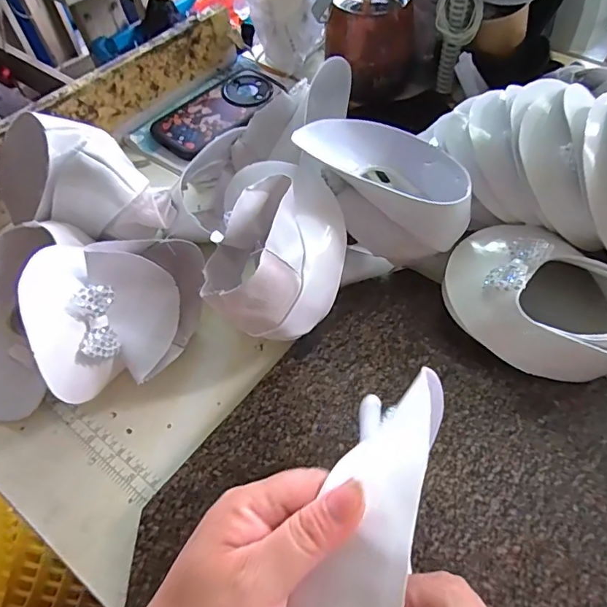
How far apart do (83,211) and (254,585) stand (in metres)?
0.35

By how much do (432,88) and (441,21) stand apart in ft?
0.28

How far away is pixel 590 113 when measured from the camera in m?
0.36

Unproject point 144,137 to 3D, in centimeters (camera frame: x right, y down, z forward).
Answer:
(-18.8, -19.9, 60.0)

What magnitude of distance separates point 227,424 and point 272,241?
0.14m

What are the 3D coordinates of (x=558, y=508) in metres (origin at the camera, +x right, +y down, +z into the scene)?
(0.172, 0.138, 0.320)

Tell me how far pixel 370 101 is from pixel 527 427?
428 mm

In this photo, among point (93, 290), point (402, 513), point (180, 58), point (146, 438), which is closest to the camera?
point (402, 513)

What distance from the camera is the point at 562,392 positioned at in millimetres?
365

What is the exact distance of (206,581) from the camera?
209 millimetres

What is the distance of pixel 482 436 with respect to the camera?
354mm

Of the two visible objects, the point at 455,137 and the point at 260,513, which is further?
the point at 455,137

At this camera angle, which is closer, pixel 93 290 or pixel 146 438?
pixel 93 290

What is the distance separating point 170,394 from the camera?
42.0 cm

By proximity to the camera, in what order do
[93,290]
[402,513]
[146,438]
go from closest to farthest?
[402,513], [93,290], [146,438]

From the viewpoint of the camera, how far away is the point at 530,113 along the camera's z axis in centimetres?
37.3

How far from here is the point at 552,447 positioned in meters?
0.34

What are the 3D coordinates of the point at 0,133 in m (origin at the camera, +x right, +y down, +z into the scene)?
(-0.288, -0.164, 0.495)

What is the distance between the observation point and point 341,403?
38.2 centimetres

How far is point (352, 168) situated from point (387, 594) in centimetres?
33.1

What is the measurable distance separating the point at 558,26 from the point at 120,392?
0.65 meters

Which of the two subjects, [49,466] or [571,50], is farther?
[571,50]

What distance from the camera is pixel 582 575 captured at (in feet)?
0.98
